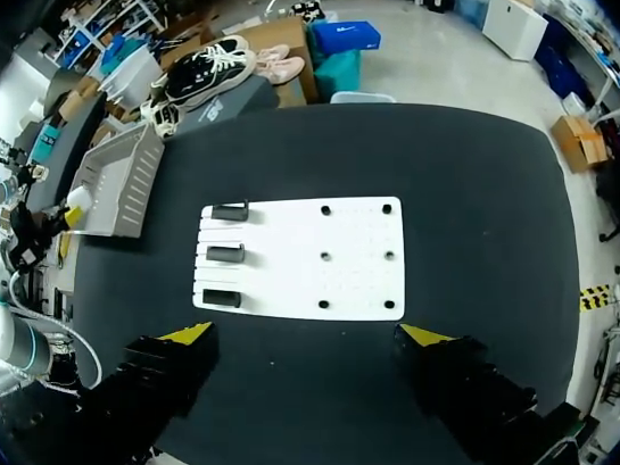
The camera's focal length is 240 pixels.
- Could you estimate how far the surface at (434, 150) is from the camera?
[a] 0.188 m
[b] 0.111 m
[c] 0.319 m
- c
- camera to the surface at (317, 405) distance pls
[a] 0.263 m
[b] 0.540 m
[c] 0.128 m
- a
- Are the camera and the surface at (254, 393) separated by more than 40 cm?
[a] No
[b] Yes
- a
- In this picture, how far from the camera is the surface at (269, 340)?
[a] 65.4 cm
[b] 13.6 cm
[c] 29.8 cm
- c
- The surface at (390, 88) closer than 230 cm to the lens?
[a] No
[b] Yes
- b
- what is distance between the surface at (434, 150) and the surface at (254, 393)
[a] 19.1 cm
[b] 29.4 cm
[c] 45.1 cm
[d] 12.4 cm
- c
